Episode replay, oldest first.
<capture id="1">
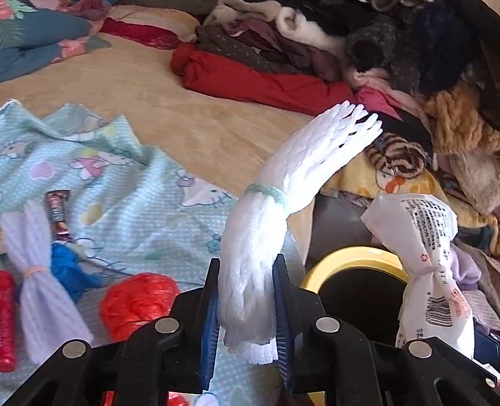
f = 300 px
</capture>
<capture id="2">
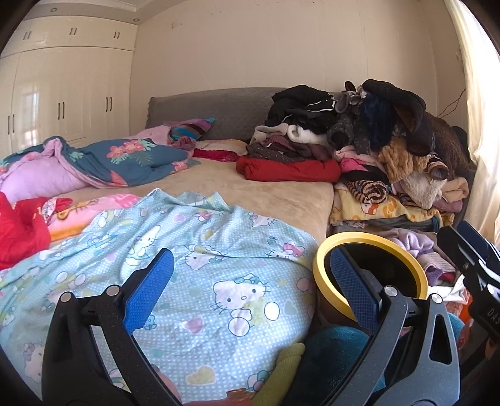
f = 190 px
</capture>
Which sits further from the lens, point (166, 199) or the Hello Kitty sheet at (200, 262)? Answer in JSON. {"estimate": "point (166, 199)"}
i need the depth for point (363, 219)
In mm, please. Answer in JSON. {"estimate_mm": 843}
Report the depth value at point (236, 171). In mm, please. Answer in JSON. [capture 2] {"estimate_mm": 1058}
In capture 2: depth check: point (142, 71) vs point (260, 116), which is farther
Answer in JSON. {"estimate": "point (142, 71)"}
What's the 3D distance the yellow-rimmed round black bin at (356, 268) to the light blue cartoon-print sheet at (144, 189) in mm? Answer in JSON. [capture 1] {"estimate_mm": 297}
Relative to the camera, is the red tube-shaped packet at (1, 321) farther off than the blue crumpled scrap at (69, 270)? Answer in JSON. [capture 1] {"estimate": false}
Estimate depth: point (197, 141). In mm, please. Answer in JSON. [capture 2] {"estimate_mm": 1645}
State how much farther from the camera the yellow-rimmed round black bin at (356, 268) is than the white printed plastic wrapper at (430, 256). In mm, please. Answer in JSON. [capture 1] {"estimate_mm": 200}
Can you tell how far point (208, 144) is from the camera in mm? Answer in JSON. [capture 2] {"estimate_mm": 1571}
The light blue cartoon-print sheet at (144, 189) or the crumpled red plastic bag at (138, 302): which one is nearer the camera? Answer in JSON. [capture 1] {"estimate": "crumpled red plastic bag"}
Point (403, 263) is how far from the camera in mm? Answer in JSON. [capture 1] {"estimate_mm": 195}
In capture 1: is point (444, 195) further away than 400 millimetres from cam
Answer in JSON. {"estimate": true}
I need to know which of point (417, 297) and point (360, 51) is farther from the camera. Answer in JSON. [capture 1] {"estimate": "point (360, 51)"}
